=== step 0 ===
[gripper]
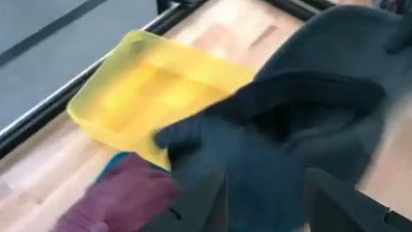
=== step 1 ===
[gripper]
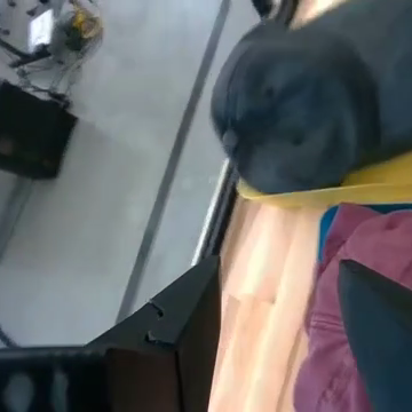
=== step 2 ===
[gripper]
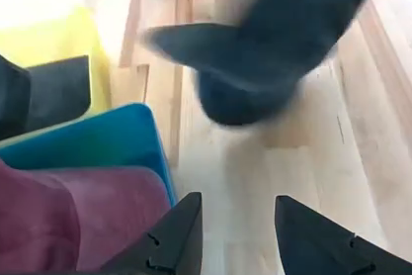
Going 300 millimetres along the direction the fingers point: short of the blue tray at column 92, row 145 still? No
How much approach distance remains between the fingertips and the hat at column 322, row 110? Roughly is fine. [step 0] 127 millimetres in the pointing direction.
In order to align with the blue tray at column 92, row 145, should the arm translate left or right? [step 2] Should be left.
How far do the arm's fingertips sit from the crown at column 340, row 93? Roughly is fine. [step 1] The crown at column 340, row 93 is 245 millimetres away.
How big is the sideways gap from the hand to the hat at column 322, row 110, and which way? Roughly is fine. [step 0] 46 millimetres to the right, roughly.
